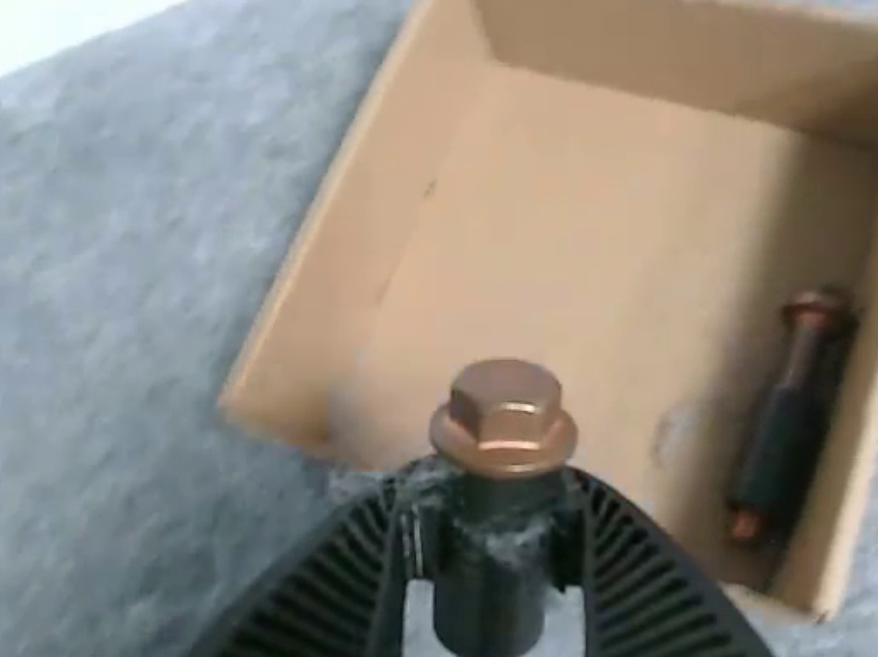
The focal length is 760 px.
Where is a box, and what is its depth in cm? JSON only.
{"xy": [654, 33], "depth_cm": 23.8}
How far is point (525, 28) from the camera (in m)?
0.26
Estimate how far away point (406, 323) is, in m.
0.25
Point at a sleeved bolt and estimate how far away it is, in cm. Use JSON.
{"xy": [505, 418], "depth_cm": 10.1}
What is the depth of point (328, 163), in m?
0.28
